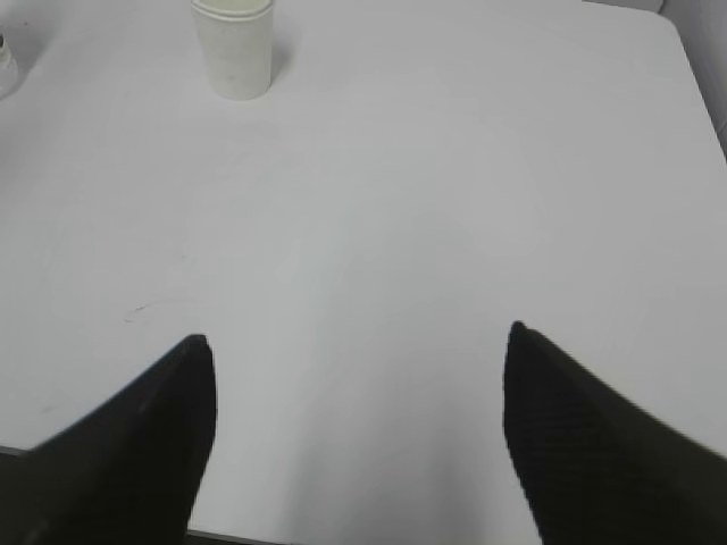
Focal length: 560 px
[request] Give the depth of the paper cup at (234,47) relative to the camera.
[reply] I'd estimate 0.451 meters.
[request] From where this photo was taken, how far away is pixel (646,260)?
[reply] It's roughly 0.427 meters from the lens.
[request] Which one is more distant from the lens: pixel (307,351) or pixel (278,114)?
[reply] Pixel (278,114) lies farther out.
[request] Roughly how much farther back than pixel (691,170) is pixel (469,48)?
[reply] By about 0.083 meters.
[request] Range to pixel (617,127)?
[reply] The camera is 0.520 meters from pixel (617,127).
